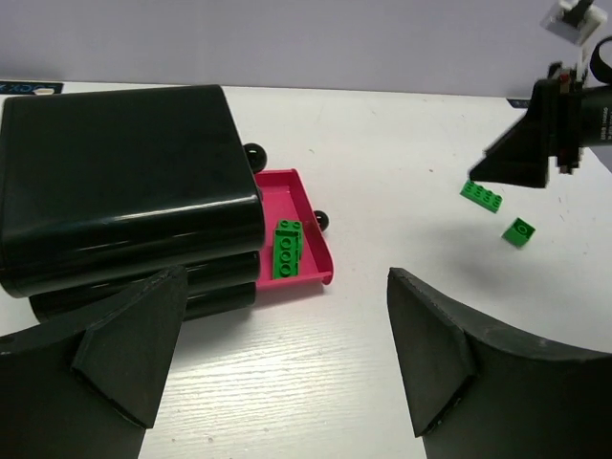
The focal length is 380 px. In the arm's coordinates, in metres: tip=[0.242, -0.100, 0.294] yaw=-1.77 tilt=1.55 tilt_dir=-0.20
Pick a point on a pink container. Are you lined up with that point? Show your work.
Pink container: at (285, 200)
Going straight down, the gripper lands at: (240, 422)
Offset right in the picture ~ 0.034 m
Offset up in the picture ~ 0.286 m
Picture right, in the arm's axes = (cos(yaw), sin(yaw)) = (cos(-1.77), sin(-1.77)) = (-0.198, -0.980)
Picture up, in the arm's axes = (-sin(yaw), cos(yaw)) = (0.980, -0.198)
Move = offset right * picture right + offset up * picture up = 0.034 * (-0.198, -0.980) + 0.286 * (0.980, -0.198) = (0.274, -0.090) m
Target = tip + move = (0.242, -0.100) + (0.274, -0.090) = (0.516, -0.190) m
Length of the move = sqrt(0.274**2 + (-0.090)**2) = 0.288 m
Lined up (within 0.02 m)? 0.288 >= 0.02, so no
